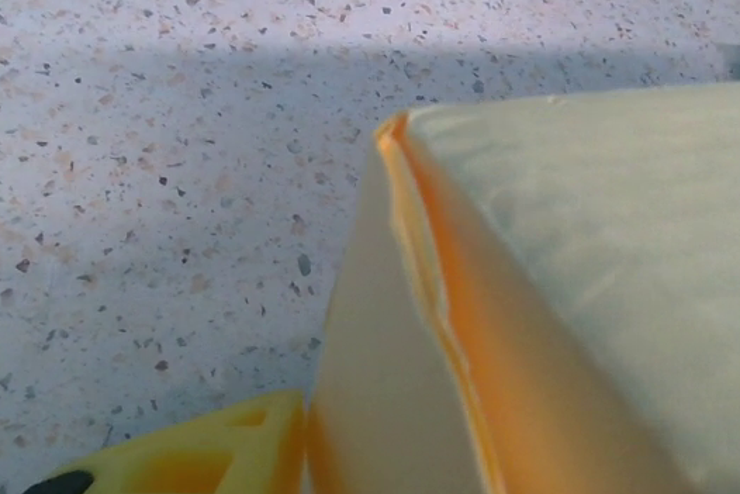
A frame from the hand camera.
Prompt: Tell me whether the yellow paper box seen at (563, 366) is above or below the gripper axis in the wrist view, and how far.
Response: up 28 mm

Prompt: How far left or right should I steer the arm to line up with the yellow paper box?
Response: right 23 mm

